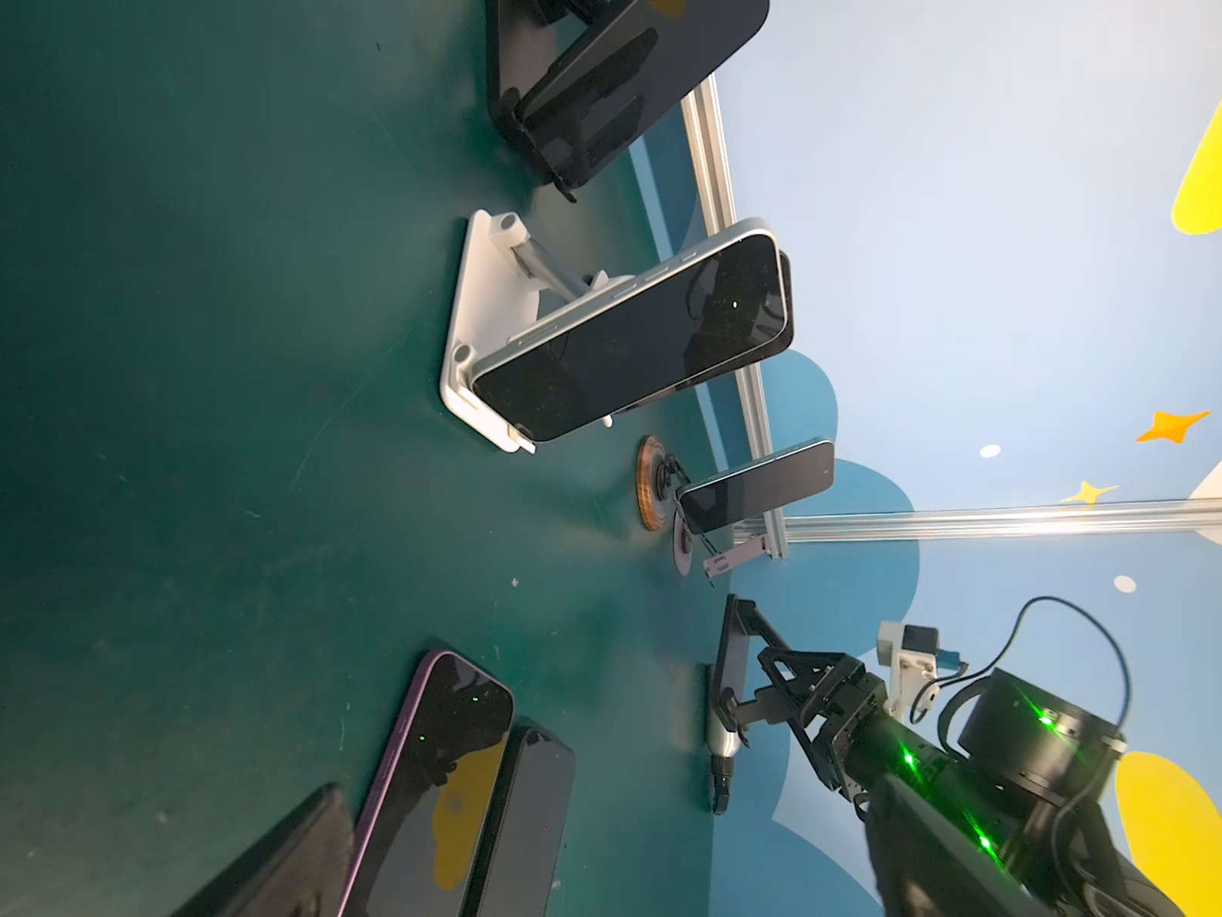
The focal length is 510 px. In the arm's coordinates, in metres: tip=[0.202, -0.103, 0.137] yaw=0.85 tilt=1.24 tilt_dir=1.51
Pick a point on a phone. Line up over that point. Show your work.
Phone: at (418, 829)
Going straight down, the gripper lands at: (183, 735)
Gap right in the picture: about 0.089 m
Gap up in the picture: about -0.055 m
Picture right, in the arm's axes = (cos(yaw), sin(yaw)) = (cos(0.85), sin(0.85)) = (0.660, 0.751)
Picture up, in the arm's axes = (-sin(yaw), cos(yaw)) = (-0.751, 0.660)
Move = gap right * picture right + gap up * picture up = 0.089 * (0.660, 0.751) + (-0.055) * (-0.751, 0.660) = (0.100, 0.031) m
New position = tip + move = (0.202, -0.103) + (0.100, 0.031) = (0.302, -0.072) m
Length of the move = sqrt(0.100^2 + 0.031^2) = 0.105 m
Lined up already (within 0.02 m)? 0.105 >= 0.02, so no
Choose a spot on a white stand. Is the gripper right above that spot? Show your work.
White stand: at (510, 269)
Going straight down, the gripper lands at: (183, 735)
Gap right in the picture: about 0.128 m
Gap up in the picture: about 0.201 m
Picture right, in the arm's axes = (cos(yaw), sin(yaw)) = (cos(0.85), sin(0.85)) = (0.660, 0.751)
Picture up, in the arm's axes = (-sin(yaw), cos(yaw)) = (-0.751, 0.660)
Move = gap right * picture right + gap up * picture up = 0.128 * (0.660, 0.751) + 0.201 * (-0.751, 0.660) = (-0.066, 0.229) m
New position = tip + move = (0.202, -0.103) + (-0.066, 0.229) = (0.136, 0.126) m
Length of the move = sqrt((-0.066)^2 + 0.229^2) = 0.238 m
Lined up (within 0.02 m)? 0.238 >= 0.02, so no
